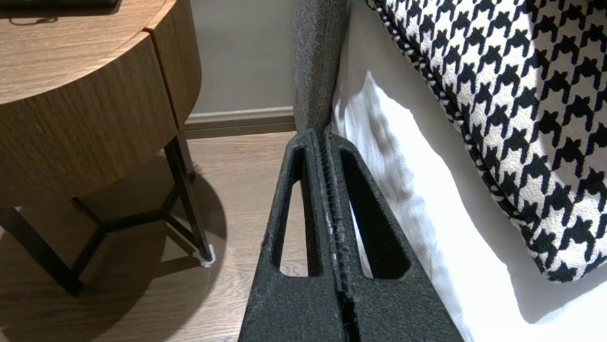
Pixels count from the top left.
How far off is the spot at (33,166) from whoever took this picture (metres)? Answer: 0.423 metres
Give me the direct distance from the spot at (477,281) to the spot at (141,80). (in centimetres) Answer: 37.0 centimetres
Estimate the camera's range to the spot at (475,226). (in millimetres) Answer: 325 millimetres
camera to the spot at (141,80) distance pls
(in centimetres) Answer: 44.5 centimetres
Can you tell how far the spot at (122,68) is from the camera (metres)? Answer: 0.414 metres
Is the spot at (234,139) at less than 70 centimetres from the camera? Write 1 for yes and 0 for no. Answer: 0
